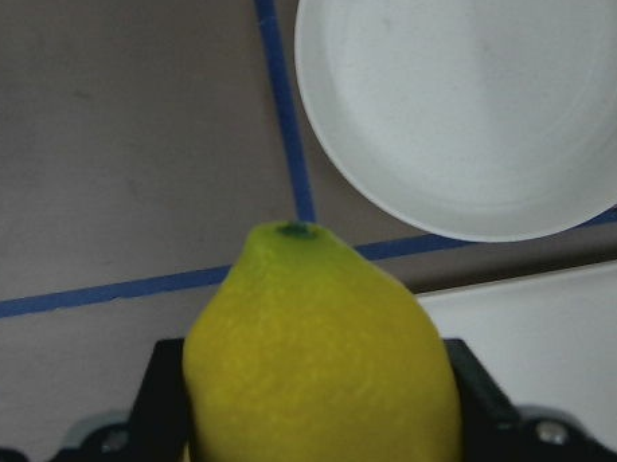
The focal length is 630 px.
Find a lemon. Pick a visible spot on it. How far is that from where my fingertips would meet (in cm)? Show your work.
Where the fingertips would meet: at (309, 369), depth ~ 16.0 cm
Lemon: at (316, 363), depth ~ 12.4 cm
Ahead = object depth - fingertip depth = 12.4 - 16.0 = -3.6 cm
Right of the fingertips ~ -0.1 cm
Down from the fingertips ~ -1.4 cm
Total distance = sqrt(ahead**2 + right**2 + down**2) = sqrt((-3.6)**2 + (-0.1)**2 + (-1.4)**2) = 3.9 cm
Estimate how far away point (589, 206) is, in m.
0.317
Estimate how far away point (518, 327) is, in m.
0.349
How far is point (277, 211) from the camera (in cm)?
34.8
